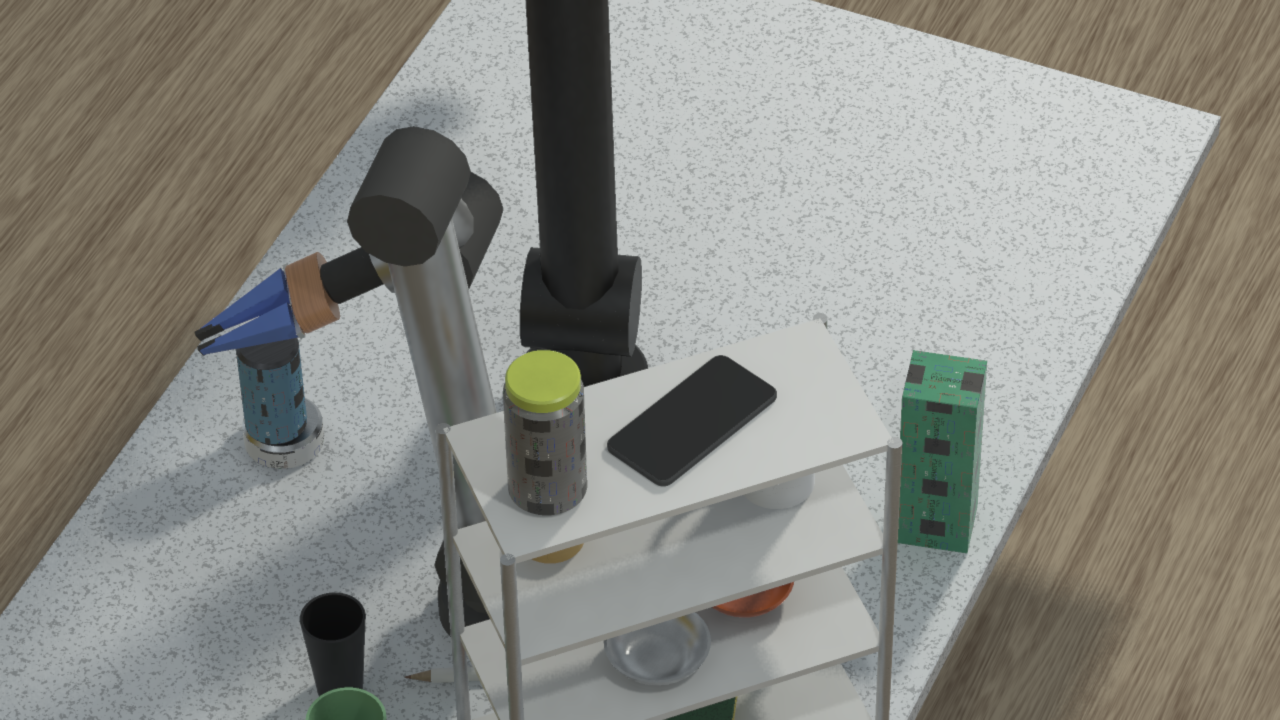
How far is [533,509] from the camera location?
12.078 ft

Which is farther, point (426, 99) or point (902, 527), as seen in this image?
point (426, 99)

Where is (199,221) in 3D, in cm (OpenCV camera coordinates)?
(-60.3, -18.9, 558.7)

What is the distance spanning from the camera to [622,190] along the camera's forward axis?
4.621 metres

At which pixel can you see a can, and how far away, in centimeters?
[272,391], 424.5 centimeters

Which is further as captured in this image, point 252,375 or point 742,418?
point 252,375

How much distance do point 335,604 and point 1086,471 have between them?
1468mm

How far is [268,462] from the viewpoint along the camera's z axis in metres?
4.321

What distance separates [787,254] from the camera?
4.546 meters

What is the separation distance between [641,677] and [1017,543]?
132.7 cm

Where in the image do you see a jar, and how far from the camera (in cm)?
(545, 433), 360.6 cm

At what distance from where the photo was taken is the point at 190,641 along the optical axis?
4167mm

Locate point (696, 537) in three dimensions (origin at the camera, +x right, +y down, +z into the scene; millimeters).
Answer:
(53, 168, 3862)

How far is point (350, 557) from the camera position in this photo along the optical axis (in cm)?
424.3

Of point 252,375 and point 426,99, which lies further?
point 426,99

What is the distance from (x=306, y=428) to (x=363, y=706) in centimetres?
43.7

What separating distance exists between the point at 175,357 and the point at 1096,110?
1.371m

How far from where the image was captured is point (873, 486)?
4.302 m

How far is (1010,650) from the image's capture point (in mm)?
5036
